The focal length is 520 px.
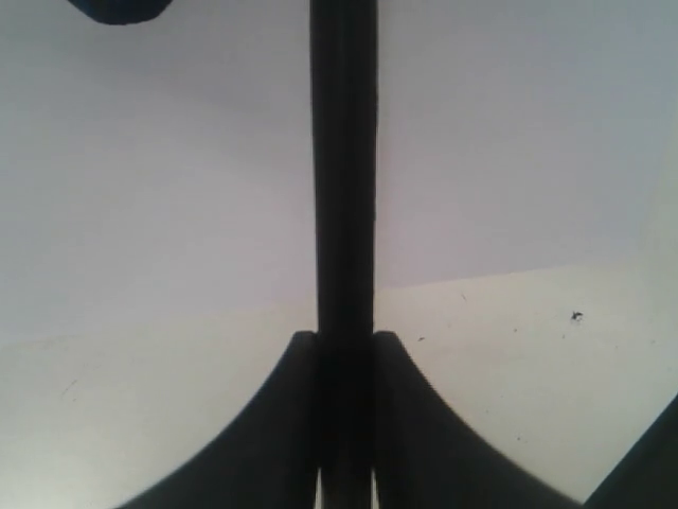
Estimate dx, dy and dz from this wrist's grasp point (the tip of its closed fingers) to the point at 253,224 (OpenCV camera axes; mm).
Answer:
(-26, -34, 34)

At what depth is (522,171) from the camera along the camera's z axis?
160 millimetres

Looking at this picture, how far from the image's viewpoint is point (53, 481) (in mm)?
190

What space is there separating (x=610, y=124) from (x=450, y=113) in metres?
0.051

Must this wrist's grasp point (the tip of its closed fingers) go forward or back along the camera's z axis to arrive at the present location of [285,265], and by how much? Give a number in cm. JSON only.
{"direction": "forward", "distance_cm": 4.3}

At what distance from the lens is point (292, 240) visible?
0.158 meters

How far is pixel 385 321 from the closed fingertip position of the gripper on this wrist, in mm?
62

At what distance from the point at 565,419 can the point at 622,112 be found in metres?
0.132

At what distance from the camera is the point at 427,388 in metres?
0.090

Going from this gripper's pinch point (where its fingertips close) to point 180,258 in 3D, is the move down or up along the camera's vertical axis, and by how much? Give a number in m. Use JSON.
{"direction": "up", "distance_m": 0.024}

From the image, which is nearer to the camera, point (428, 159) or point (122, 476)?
point (428, 159)

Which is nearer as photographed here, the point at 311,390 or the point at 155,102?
the point at 311,390

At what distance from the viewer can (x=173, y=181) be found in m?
0.144

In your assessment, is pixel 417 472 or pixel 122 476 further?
pixel 122 476

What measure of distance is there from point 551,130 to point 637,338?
0.334ft

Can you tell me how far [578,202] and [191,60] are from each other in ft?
0.409

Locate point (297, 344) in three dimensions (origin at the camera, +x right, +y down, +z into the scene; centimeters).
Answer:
(-0.8, 2.3, 10.8)

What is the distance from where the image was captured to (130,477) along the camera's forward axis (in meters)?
0.195

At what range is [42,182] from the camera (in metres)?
0.138

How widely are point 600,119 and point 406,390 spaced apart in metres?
0.112

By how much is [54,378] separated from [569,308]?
17.7 cm

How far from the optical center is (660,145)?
16.4cm

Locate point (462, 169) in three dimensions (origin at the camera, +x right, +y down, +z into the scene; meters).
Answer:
(0.037, -0.018, 0.156)

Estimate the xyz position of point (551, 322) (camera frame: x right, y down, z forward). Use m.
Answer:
(0.079, 0.034, 0.193)

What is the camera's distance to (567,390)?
213 millimetres

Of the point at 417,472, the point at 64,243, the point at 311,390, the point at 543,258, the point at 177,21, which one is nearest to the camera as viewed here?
the point at 417,472

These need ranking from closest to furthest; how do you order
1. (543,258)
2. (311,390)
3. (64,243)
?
(311,390) → (64,243) → (543,258)
